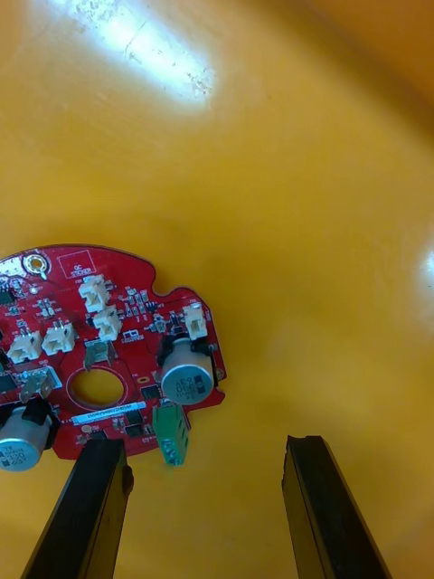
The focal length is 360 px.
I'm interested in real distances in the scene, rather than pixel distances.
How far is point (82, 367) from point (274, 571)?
0.140 metres

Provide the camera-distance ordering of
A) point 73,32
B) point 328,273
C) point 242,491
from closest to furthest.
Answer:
point 73,32
point 328,273
point 242,491

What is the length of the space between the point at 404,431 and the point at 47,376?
14.3 cm

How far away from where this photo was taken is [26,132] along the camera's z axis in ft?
0.348

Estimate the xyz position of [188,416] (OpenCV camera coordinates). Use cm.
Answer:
(-0.8, 5.3, 13.9)

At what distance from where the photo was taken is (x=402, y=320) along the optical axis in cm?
13.2

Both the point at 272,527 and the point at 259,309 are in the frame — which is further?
the point at 272,527

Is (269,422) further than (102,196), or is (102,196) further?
(269,422)

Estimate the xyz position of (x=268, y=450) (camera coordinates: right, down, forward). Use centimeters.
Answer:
(2.5, 7.1, 14.6)

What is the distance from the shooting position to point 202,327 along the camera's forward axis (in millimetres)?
113

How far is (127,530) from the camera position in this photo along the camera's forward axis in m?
0.155

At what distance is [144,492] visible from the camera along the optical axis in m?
0.149

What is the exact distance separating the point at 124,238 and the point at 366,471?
0.464 feet

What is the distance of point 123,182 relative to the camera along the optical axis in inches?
4.40

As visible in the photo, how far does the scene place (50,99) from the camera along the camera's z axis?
0.340 feet

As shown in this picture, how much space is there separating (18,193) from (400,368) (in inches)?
5.94

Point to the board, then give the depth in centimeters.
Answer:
[100, 362], 12.1 centimeters

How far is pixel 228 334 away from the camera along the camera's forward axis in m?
0.130
